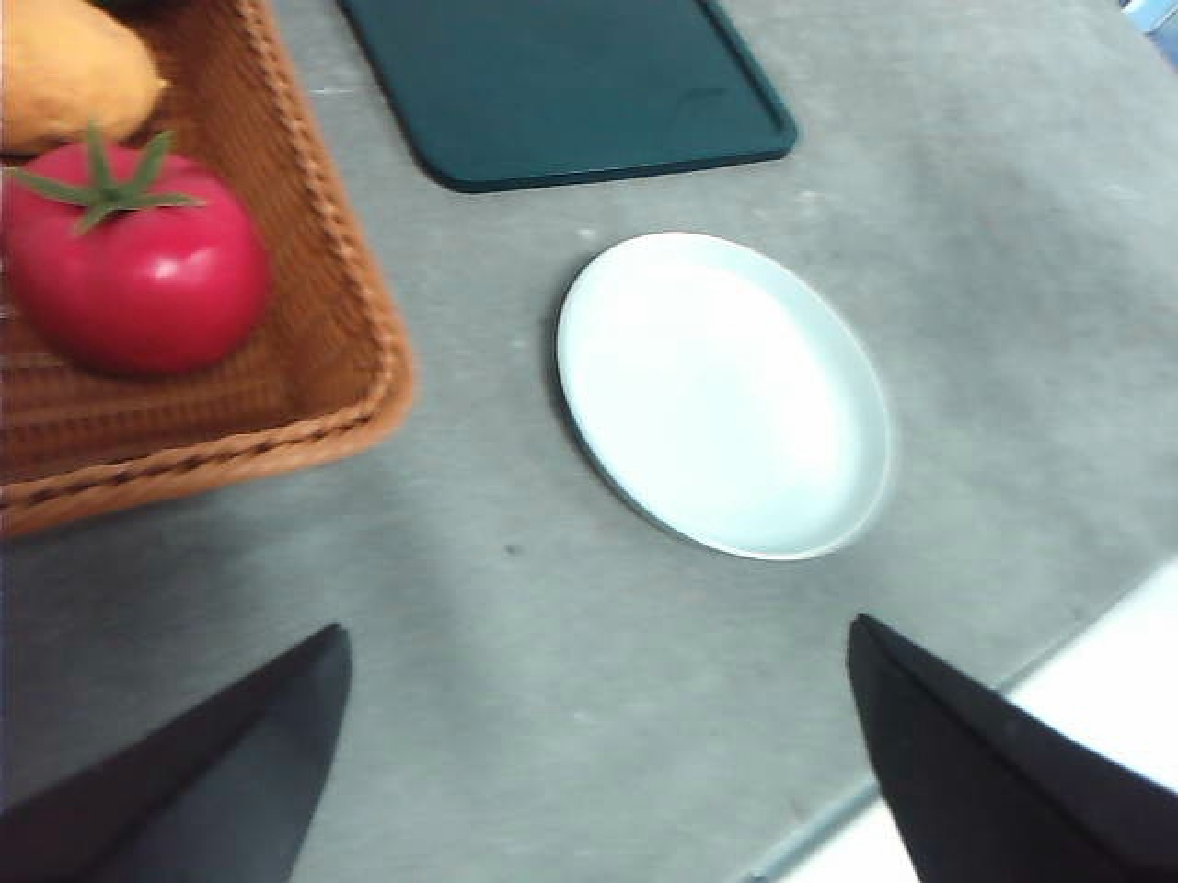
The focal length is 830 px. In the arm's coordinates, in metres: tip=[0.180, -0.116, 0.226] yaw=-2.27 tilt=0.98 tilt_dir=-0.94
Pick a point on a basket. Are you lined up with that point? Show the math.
Basket: at (334, 368)
Spot straight below the gripper: (405, 846)
Gap right in the picture ≈ -0.053 m
Gap up in the picture ≈ 0.155 m
Picture right, in the arm's axes = (cos(yaw), sin(yaw)) = (cos(-2.27), sin(-2.27)) = (-0.644, -0.765)
Picture up, in the arm's axes = (-sin(yaw), cos(yaw)) = (0.765, -0.644)
Move = gap right × picture right + gap up × picture up = -0.053 × (-0.644, -0.765) + 0.155 × (0.765, -0.644) = (0.153, -0.059) m
Target = tip + move = (0.180, -0.116) + (0.153, -0.059) = (0.333, -0.175) m
Distance to move = √(0.153² + (-0.059)²) = 0.164 m
Lined up (within 0.02 m)? 0.164 ≥ 0.02, so no
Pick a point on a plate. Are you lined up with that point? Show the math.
Plate: at (727, 394)
Spot straight below the gripper: (405, 846)
Gap right in the picture ≈ 0.138 m
Gap up in the picture ≈ 0.217 m
Picture right, in the arm's axes = (cos(yaw), sin(yaw)) = (cos(-2.27), sin(-2.27)) = (-0.644, -0.765)
Picture up, in the arm's axes = (-sin(yaw), cos(yaw)) = (0.765, -0.644)
Move = gap right × picture right + gap up × picture up = 0.138 × (-0.644, -0.765) + 0.217 × (0.765, -0.644) = (0.077, -0.245) m
Target = tip + move = (0.180, -0.116) + (0.077, -0.245) = (0.257, -0.361) m
Distance to move = √(0.077² + (-0.245)²) = 0.257 m
Lined up (within 0.02 m)? 0.257 ≥ 0.02, so no
